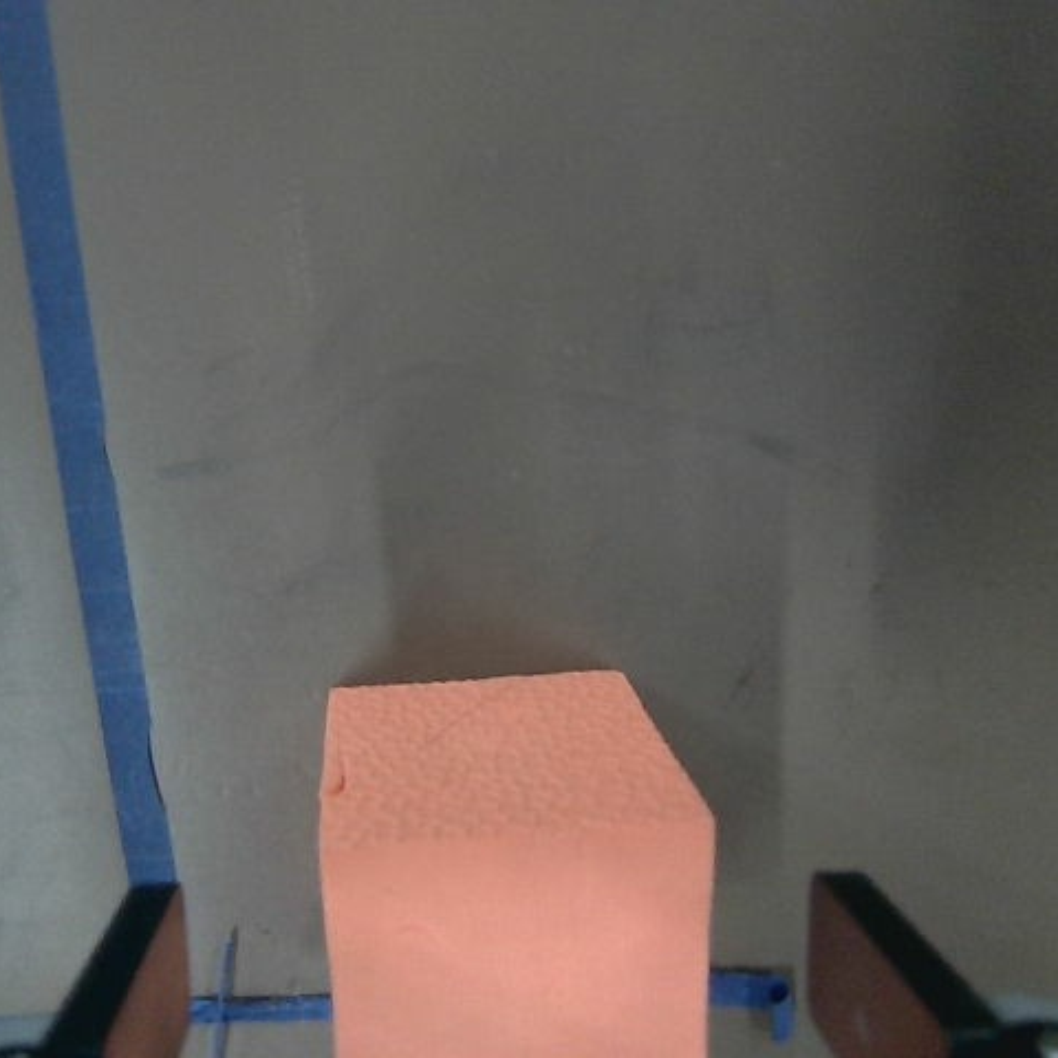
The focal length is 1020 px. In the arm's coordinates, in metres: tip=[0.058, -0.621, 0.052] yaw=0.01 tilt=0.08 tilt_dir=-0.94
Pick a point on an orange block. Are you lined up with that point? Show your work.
Orange block: at (508, 871)
Spot straight below the gripper: (490, 900)
Error right in the image ≈ 0.002 m
Error up in the image ≈ 0.009 m
Image right, in the arm's axes = (cos(yaw), sin(yaw)) = (cos(0.01), sin(0.01)) = (1.000, 0.010)
Image up, in the arm's axes = (-sin(yaw), cos(yaw)) = (-0.010, 1.000)
Move = error right × image right + error up × image up = 0.002 × (1.000, 0.010) + 0.009 × (-0.010, 1.000) = (0.002, 0.009) m
New position = tip + move = (0.058, -0.621) + (0.002, 0.009) = (0.060, -0.612) m
Distance to move = √(0.002² + 0.009²) = 0.009 m
Lined up (within 0.02 m)? 0.009 < 0.02, so yes
